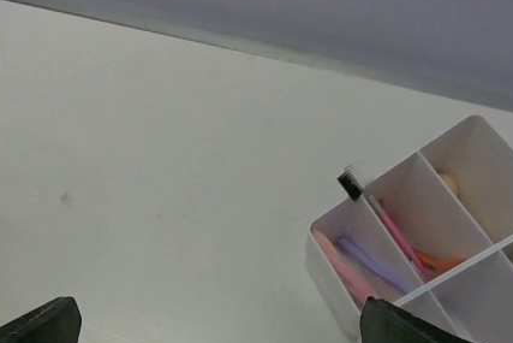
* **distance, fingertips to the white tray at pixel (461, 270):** 25.5 cm
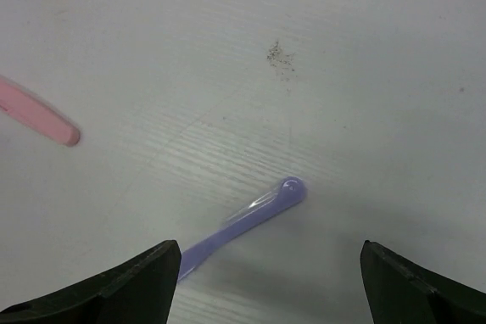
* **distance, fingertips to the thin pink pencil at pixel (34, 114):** 16.3 cm
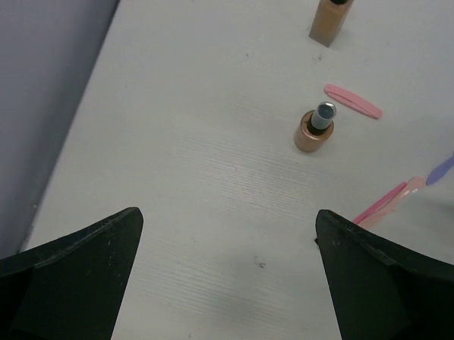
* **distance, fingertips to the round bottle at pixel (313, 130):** 19.6 cm
